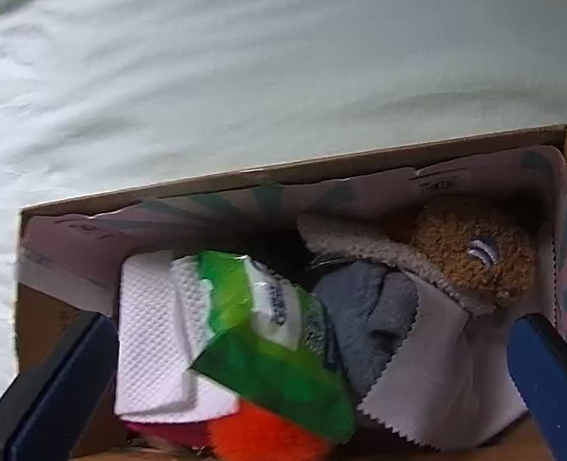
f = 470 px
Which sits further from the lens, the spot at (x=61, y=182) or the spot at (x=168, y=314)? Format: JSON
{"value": "spot at (x=61, y=182)"}
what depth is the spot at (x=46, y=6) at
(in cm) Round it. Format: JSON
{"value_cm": 44}
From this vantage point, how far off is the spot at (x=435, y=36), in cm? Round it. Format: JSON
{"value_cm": 27}
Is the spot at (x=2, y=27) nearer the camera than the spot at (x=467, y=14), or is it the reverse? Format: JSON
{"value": "spot at (x=467, y=14)"}
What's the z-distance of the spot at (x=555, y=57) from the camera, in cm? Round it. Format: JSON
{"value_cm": 24}
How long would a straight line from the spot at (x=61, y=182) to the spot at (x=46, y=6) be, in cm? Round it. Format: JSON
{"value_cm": 23}
